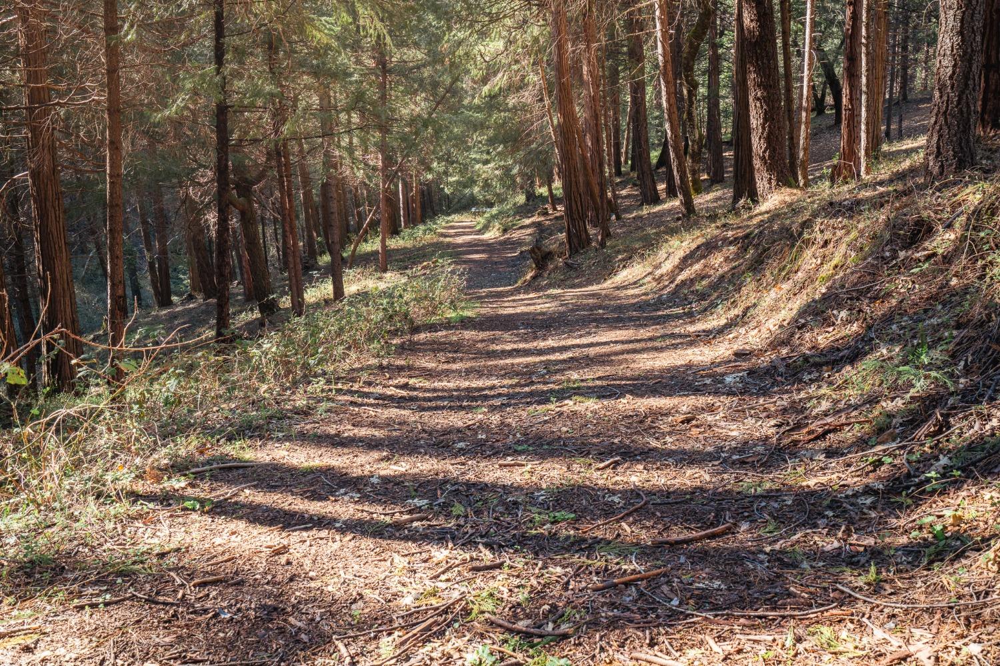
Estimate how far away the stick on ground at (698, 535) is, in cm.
288.9
